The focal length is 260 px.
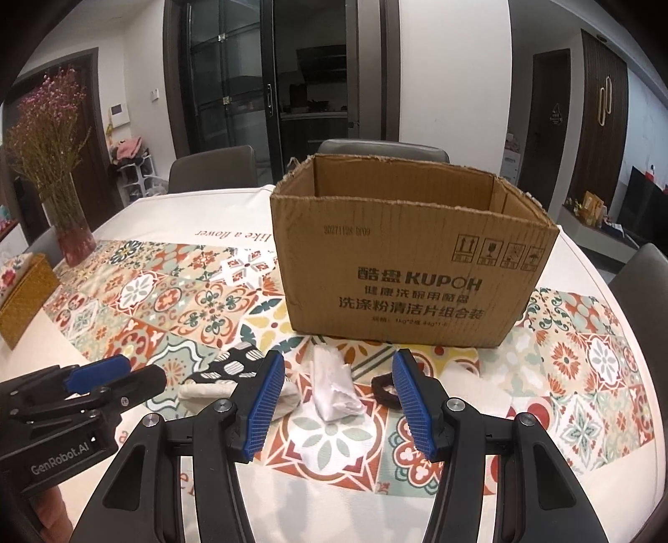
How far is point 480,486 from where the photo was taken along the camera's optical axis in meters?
0.041

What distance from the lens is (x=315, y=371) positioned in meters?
0.222

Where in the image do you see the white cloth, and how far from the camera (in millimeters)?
[334, 386], 204 millimeters

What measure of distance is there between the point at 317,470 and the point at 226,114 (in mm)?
1879

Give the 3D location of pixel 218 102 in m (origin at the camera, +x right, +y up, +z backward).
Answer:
(-0.809, 1.245, -1.262)

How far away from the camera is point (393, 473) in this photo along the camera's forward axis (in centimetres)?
16.0

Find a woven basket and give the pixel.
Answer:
[23, 292]

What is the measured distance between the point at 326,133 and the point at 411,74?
7.399 feet

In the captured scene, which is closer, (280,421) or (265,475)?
(265,475)

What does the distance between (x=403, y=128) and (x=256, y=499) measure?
4.761ft

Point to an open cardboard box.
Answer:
[411, 267]

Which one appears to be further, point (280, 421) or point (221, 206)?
point (221, 206)

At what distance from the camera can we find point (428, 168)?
0.264m

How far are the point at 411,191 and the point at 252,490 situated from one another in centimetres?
34.5

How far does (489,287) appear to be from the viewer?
0.187 metres

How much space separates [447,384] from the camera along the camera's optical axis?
0.207 m

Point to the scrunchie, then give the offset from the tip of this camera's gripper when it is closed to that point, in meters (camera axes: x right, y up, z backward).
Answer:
(382, 386), offset (0.038, -0.049, -0.081)

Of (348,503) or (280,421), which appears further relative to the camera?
(280,421)

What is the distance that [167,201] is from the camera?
66.7 centimetres

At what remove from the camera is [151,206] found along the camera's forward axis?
2.141 ft

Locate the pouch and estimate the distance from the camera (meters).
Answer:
(227, 371), 0.200 meters

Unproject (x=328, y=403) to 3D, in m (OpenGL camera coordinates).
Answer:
(-0.008, -0.094, -0.195)
